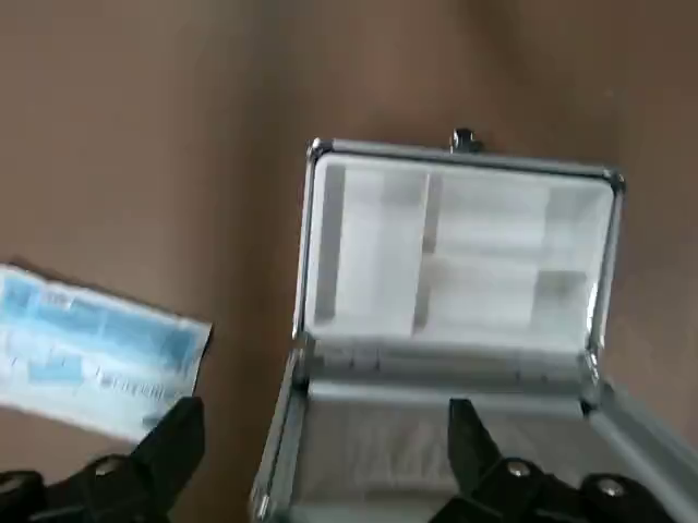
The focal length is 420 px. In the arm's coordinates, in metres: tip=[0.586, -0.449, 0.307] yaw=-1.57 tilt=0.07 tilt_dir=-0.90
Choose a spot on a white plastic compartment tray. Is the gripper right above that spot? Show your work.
White plastic compartment tray: pixel (452, 255)
Going straight down, the gripper lands at: (332, 311)
Gap right in the picture ≈ 0.099 m
Gap up in the picture ≈ 0.044 m
Picture right, in the arm's axes = (cos(yaw), sin(yaw)) = (cos(-1.57), sin(-1.57)) = (0.001, -1.000)
Picture up, in the arm's axes = (-sin(yaw), cos(yaw)) = (1.000, 0.001)
Move = gap right × picture right + gap up × picture up = 0.099 × (0.001, -1.000) + 0.044 × (1.000, 0.001) = (0.044, -0.099) m
New position = tip + move = (0.586, -0.449) + (0.044, -0.099) = (0.630, -0.548) m
Distance to move = √(0.044² + (-0.099)²) = 0.108 m
Lined up (within 0.02 m)? 0.108 ≥ 0.02, so no
